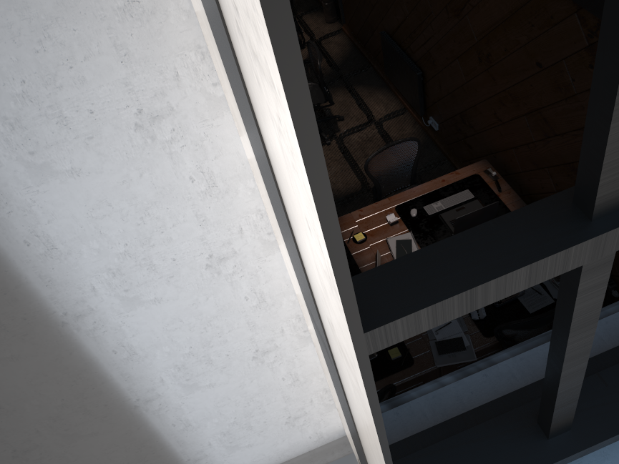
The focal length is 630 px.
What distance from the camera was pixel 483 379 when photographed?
1930mm

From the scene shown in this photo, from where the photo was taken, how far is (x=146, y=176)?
3.44 ft

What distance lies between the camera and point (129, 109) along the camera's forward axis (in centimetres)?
95

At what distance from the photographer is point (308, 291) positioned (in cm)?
80

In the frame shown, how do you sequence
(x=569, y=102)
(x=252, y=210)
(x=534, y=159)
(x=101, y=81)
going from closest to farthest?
(x=101, y=81), (x=252, y=210), (x=569, y=102), (x=534, y=159)

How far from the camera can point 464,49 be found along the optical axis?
5.69m

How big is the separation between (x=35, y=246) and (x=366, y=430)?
0.64m

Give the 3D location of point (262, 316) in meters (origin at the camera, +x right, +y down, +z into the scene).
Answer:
(-0.10, 0.19, 1.41)

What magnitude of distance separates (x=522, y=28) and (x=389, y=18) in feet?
9.44

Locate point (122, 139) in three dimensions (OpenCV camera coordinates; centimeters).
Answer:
(-29, -14, 99)

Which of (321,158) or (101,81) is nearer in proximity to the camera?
(321,158)

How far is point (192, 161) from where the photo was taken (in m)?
1.06

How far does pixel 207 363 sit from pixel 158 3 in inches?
33.7

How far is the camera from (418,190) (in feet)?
19.1

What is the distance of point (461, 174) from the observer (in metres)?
5.84

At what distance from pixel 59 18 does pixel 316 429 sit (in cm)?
138

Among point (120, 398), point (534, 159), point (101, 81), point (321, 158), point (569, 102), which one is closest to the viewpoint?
point (321, 158)

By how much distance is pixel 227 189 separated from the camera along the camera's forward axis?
1125mm

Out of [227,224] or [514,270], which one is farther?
[227,224]

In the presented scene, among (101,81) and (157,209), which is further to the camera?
(157,209)

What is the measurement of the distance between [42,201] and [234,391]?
0.75 meters

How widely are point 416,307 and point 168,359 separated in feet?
2.28

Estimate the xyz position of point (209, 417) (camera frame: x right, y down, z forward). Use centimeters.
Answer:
(-25, 47, 162)
